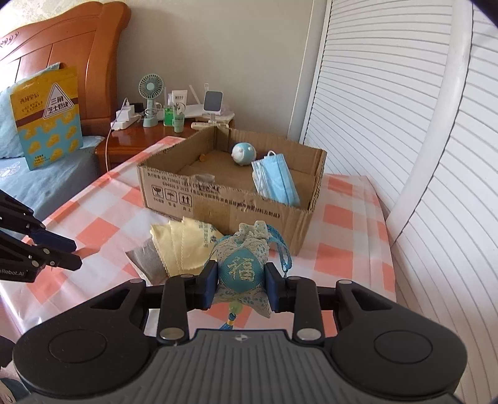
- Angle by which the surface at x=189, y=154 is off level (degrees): 87°
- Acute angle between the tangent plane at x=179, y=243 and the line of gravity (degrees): 77°
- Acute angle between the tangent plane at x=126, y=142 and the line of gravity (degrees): 87°
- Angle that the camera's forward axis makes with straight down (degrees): 54°
